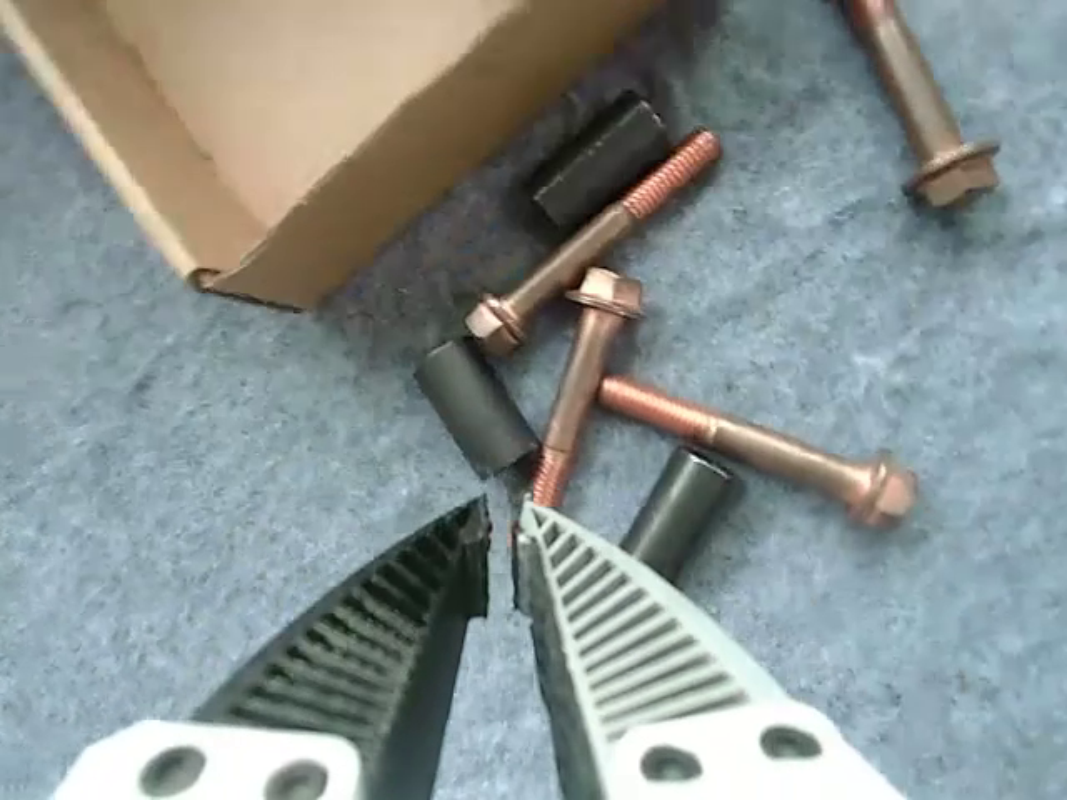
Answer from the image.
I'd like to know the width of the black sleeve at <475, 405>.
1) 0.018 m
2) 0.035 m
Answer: 1)
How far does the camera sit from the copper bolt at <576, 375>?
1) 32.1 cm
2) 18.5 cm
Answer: 2)
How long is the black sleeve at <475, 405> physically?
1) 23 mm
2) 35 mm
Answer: 2)
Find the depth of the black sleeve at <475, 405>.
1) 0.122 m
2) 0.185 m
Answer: 2)
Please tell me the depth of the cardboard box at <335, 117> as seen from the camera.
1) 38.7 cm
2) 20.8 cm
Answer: 2)
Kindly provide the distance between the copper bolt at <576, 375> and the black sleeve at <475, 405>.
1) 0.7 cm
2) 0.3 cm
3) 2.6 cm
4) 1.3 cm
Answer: 3)
